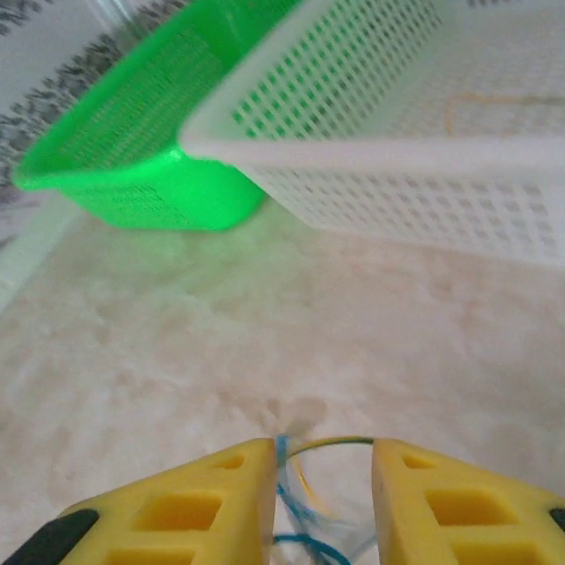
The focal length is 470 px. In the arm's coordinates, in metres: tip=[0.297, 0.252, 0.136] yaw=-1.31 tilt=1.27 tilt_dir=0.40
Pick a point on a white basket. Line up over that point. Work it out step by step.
White basket: at (334, 114)
Spot straight below the gripper: below the image
Gap right in the image ≈ -0.018 m
Gap up in the image ≈ 0.302 m
Image right, in the arm's axes = (cos(yaw), sin(yaw)) = (cos(-1.31), sin(-1.31)) = (0.258, -0.966)
Image up, in the arm's axes = (-sin(yaw), cos(yaw)) = (0.966, 0.258)
Move = gap right · image right + gap up · image up = -0.018 · (0.258, -0.966) + 0.302 · (0.966, 0.258) = (0.287, 0.095) m
Goal = tip + move = (0.297, 0.252) + (0.287, 0.095) = (0.584, 0.347) m
Distance to move = √(0.287² + 0.095²) = 0.302 m
Already lined up (within 0.02 m)? 0.302 ≥ 0.02, so no
